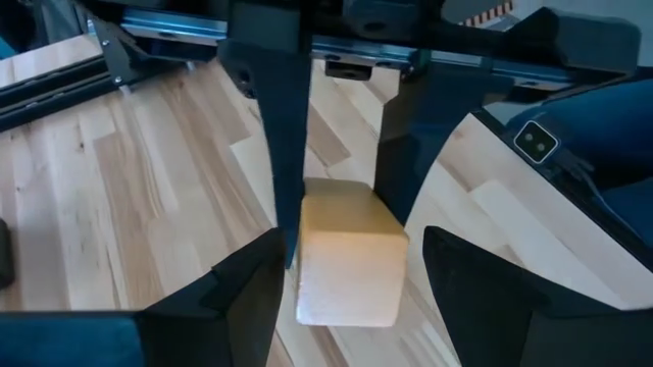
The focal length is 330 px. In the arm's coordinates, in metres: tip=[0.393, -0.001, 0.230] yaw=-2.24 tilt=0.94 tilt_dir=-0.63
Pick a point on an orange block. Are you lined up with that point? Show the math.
Orange block: at (337, 279)
Spot straight below the gripper: (359, 243)
Gap right in the image ≈ -0.007 m
Gap up in the image ≈ -0.012 m
Image right, in the arm's axes = (cos(yaw), sin(yaw)) = (cos(-2.24), sin(-2.24)) = (-0.620, -0.784)
Image up, in the arm's axes = (-sin(yaw), cos(yaw)) = (0.784, -0.620)
Move = gap right · image right + gap up · image up = -0.007 · (-0.620, -0.784) + (-0.012) · (0.784, -0.620) = (-0.005, 0.013) m
New position = tip + move = (0.393, -0.001) + (-0.005, 0.013) = (0.388, 0.012) m
Length of the move = √((-0.005)² + 0.013²) = 0.014 m
Lined up (within 0.02 m)? 0.014 < 0.02, so yes
